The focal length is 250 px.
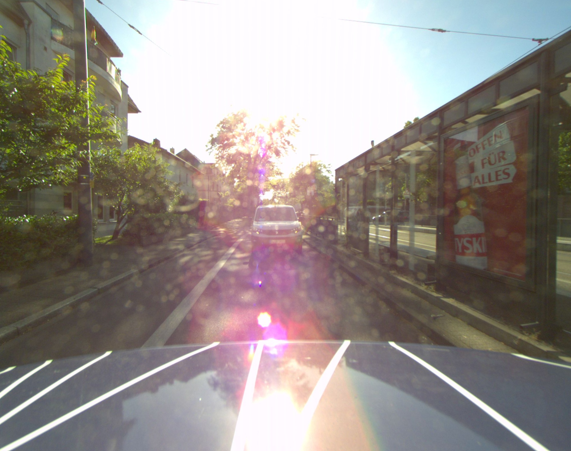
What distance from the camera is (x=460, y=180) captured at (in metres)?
3.48

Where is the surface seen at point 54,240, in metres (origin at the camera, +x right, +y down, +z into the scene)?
(-5.17, 0.34, 5.20)

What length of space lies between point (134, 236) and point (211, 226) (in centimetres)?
1328

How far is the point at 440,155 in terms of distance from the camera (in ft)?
12.2

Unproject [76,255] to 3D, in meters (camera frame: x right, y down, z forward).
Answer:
(-5.20, 0.74, 5.85)

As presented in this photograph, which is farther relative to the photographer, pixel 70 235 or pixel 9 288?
pixel 70 235

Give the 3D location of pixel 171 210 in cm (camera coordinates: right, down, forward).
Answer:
(-1016, -132, 2136)

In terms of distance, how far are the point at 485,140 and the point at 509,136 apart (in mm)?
268

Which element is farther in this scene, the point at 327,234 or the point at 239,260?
the point at 327,234

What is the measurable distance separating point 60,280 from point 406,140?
765cm

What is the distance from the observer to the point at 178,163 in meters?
27.7

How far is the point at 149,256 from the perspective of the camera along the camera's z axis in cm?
841

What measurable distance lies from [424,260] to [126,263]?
770 cm

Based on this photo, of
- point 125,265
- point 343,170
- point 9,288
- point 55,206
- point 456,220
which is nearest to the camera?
point 456,220

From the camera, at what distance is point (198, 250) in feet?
34.5

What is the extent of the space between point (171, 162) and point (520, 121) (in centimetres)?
2731

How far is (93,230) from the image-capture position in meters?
6.51

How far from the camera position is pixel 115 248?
9.20 meters

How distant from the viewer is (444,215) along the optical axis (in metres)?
3.74

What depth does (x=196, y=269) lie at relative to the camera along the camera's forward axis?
23.7ft

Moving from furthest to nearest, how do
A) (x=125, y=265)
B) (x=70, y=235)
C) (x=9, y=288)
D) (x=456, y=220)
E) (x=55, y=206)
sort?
(x=55, y=206) > (x=125, y=265) > (x=70, y=235) > (x=9, y=288) > (x=456, y=220)

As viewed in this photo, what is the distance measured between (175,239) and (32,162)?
8.33 m
